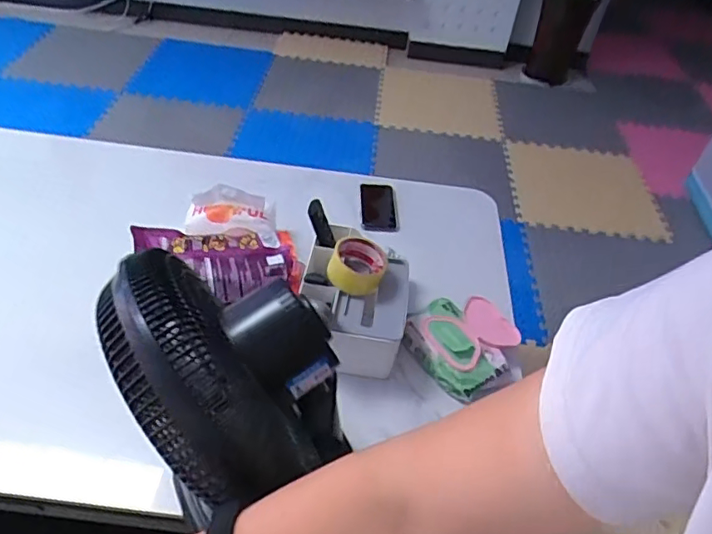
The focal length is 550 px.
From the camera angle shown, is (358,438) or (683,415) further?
(358,438)

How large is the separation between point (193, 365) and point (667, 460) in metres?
0.313

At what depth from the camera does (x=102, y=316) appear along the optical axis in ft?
1.518

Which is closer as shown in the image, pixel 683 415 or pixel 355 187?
pixel 683 415

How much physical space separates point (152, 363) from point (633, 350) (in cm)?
32.2

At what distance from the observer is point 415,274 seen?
1.822 metres

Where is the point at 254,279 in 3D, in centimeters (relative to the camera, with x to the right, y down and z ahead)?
(-16.8, 2.1, 91.2)

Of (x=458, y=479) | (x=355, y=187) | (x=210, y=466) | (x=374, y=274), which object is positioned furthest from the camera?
(x=355, y=187)

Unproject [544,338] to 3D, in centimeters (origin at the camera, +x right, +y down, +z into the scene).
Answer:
(61.3, 23.4, 179.6)

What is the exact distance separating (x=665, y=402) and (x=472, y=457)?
0.112 m

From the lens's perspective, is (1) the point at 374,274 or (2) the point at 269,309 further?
(1) the point at 374,274

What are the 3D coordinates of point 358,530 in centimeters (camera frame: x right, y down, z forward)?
(0.2, 15.4, 32.4)

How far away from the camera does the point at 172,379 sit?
40.6cm

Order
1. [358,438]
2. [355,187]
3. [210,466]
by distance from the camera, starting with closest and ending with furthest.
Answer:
[210,466]
[358,438]
[355,187]

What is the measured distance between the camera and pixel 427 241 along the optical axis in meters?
1.681

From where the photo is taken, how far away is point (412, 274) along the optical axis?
1808mm

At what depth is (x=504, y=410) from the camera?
0.981 feet

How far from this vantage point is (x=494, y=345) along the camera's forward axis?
0.918 m

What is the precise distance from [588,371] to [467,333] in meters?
0.680

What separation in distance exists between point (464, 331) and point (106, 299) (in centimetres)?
60.8

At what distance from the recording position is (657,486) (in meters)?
0.234

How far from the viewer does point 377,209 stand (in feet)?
4.910

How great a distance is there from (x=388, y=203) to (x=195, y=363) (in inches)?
43.49
